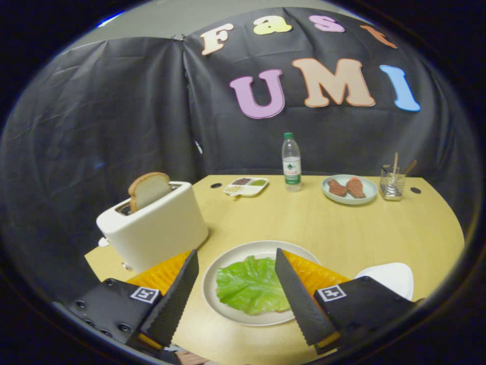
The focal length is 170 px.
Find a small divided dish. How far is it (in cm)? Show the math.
Location: (245, 186)
Endpoints: (226, 186), (265, 186)
Apparent span = 265 − 226 = 39 px
Actual span ≈ 16.7 cm
Depth = focal length × actual span / apparent span = 170 × 16.7 / 39 = 72.8 cm
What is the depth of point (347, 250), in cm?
27.9
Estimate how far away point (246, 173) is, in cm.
104.6
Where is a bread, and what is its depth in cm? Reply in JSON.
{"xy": [148, 189], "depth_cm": 25.3}
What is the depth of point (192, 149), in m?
1.027
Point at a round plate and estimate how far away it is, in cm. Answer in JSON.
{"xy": [260, 249], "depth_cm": 32.7}
